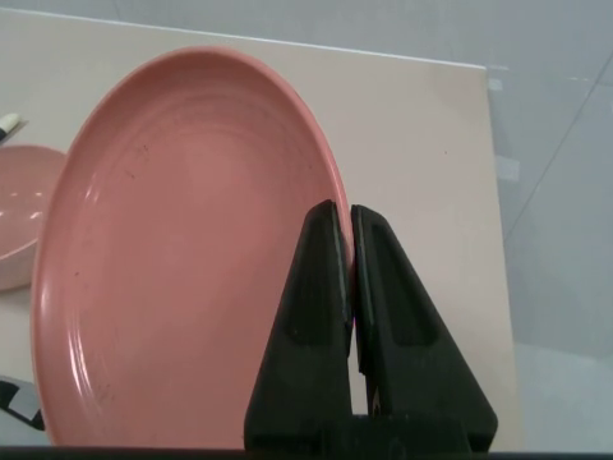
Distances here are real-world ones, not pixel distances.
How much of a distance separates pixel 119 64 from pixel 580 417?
4.222 feet

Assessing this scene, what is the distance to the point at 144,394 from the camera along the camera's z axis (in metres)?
0.164

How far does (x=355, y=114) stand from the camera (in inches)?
23.18

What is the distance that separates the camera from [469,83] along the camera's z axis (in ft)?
2.054

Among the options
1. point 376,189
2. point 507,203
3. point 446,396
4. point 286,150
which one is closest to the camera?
point 446,396

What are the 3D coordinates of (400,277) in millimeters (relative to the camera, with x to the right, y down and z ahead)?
(20, 10, 89)

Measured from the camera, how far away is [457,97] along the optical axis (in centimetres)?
61.2

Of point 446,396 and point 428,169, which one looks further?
point 428,169

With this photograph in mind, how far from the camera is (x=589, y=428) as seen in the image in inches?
40.02

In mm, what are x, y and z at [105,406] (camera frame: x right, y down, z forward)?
(-81, 72, 170)

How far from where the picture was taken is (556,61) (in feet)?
2.026

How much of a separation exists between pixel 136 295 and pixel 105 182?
0.052m

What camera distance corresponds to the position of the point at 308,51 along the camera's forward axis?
2.253 ft

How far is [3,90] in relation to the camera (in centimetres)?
64.2

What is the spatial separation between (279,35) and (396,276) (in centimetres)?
68.8

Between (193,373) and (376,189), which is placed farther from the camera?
(376,189)

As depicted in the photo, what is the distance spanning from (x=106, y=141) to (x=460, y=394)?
0.553 ft

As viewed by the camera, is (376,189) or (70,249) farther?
(376,189)

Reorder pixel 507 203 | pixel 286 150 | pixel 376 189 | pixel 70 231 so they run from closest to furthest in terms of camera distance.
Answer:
pixel 286 150 → pixel 70 231 → pixel 376 189 → pixel 507 203

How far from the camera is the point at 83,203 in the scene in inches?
7.37

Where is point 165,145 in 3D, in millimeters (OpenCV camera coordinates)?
(-58, -35, 172)

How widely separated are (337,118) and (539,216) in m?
0.514

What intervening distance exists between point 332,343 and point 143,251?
12.4cm
